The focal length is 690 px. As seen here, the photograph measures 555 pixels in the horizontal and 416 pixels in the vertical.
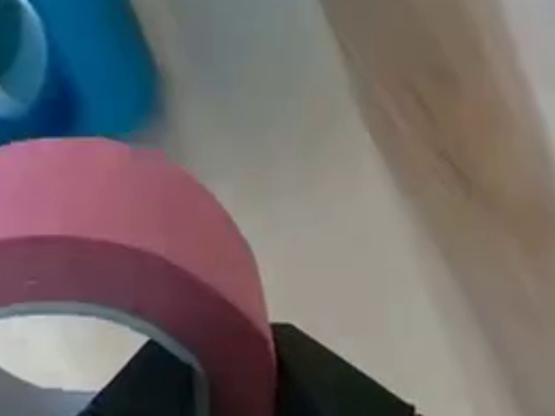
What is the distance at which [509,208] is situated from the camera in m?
0.208

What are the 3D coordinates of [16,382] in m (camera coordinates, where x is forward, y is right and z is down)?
(0.116, -0.046, 0.031)

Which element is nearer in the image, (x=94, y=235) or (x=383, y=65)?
(x=94, y=235)

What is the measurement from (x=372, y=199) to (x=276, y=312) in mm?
49

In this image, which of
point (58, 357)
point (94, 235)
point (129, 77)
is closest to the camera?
point (94, 235)

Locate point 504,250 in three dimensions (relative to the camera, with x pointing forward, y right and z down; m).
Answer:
(0.211, 0.064, 0.013)

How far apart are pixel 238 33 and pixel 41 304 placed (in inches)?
5.99

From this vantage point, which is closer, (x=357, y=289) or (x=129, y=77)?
(x=129, y=77)

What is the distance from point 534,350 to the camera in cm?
21.4

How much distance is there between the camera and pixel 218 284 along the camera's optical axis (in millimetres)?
85

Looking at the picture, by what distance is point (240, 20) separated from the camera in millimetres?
217

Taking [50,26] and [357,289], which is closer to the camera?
[50,26]

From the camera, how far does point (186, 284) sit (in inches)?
3.25

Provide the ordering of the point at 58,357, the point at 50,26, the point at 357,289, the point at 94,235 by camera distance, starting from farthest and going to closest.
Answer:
the point at 58,357 → the point at 357,289 → the point at 50,26 → the point at 94,235

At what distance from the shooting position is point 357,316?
0.740 feet

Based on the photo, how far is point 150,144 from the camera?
0.232m

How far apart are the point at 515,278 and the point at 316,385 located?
0.471 ft

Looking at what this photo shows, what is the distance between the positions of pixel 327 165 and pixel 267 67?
0.035 m

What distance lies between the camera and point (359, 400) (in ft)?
0.259

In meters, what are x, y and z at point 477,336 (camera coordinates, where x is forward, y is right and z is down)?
(0.217, 0.059, 0.039)

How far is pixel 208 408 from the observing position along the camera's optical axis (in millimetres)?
90

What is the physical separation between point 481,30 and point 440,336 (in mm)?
89
